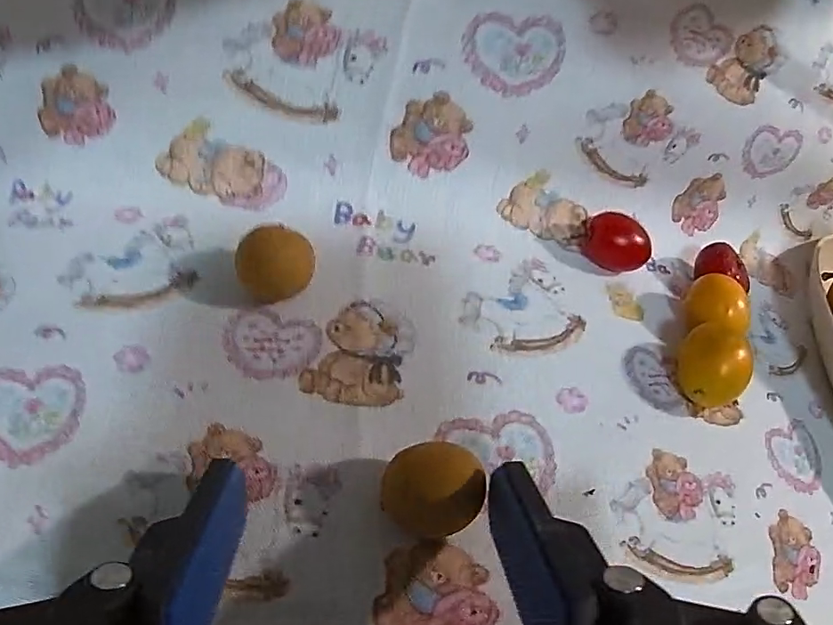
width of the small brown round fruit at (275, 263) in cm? Roughly 2.4 cm
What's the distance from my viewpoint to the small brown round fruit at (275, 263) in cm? Roughly 15.5 cm
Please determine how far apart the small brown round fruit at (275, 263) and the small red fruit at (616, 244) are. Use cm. Roughly 12.9 cm
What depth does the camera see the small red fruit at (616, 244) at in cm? Roughly 19.3 cm
